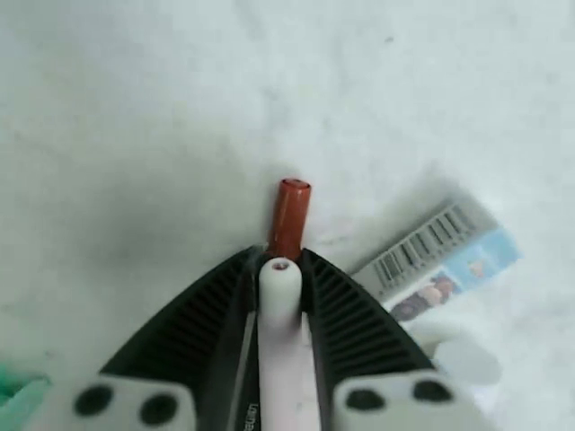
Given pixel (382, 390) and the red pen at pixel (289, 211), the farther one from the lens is the red pen at pixel (289, 211).
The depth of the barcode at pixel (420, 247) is 12.8 centimetres.
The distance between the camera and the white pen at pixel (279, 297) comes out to 12.0 centimetres.
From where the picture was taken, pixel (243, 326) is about 11.4 centimetres away.
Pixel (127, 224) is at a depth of 13.9 centimetres.
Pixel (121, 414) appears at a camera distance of 7.1 centimetres.
